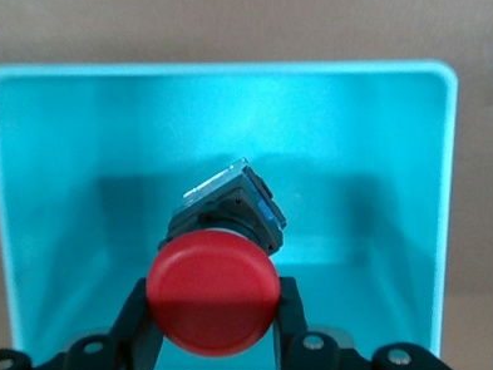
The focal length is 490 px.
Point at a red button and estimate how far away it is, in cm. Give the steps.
Pixel: (211, 285)
Edges: (153, 263), (271, 322)
Span in the image = √((271 − 153)² + (322 − 263)²) = 132 px
Physical span ≈ 3.7 cm
Depth = focal length × physical span ÷ span in the image = 490 × 3.7 ÷ 132 = 13.7 cm
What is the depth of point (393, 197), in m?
0.20
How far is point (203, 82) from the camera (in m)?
0.21
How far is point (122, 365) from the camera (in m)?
0.12
